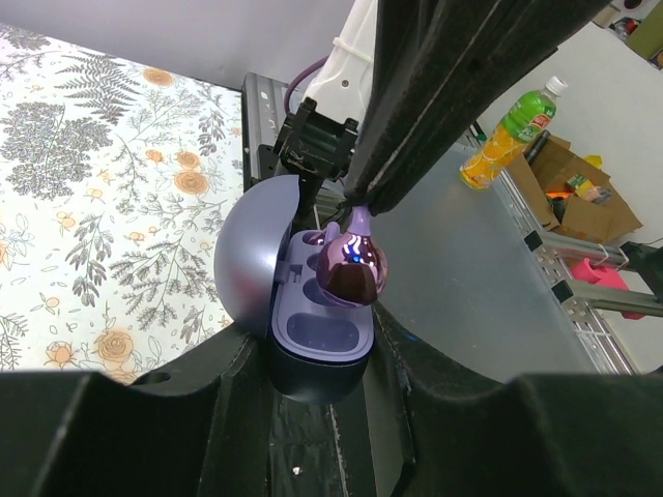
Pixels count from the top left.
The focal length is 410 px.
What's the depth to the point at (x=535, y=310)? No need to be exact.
61 centimeters.

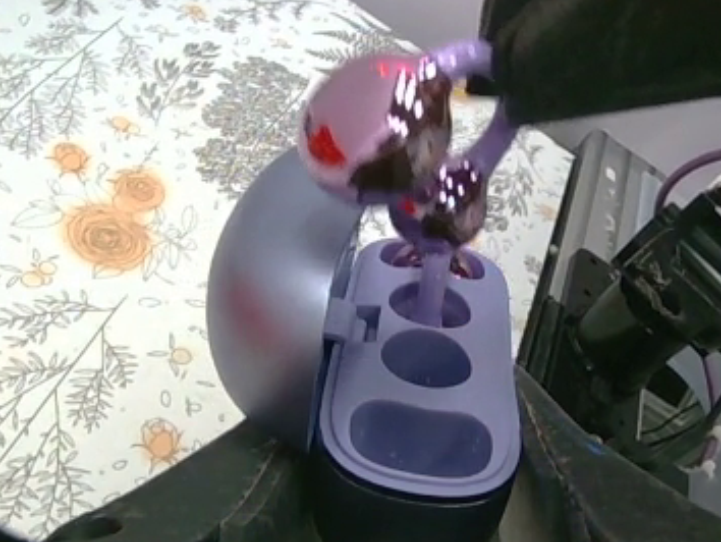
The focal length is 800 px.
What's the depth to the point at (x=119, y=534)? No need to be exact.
7 centimeters.

